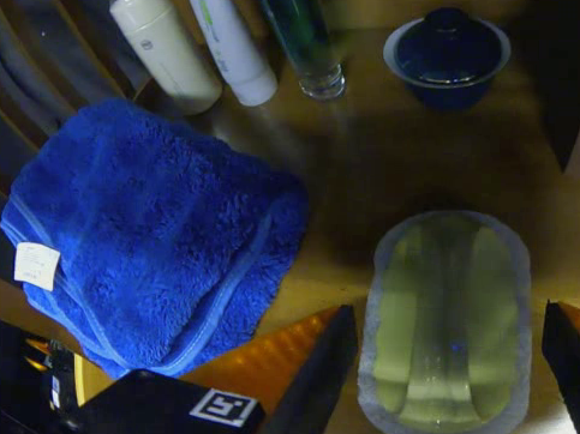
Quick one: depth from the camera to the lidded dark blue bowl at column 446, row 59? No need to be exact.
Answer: 186 mm
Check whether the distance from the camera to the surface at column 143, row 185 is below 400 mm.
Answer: yes
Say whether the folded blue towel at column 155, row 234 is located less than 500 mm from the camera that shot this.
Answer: yes
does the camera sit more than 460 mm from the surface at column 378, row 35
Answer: no
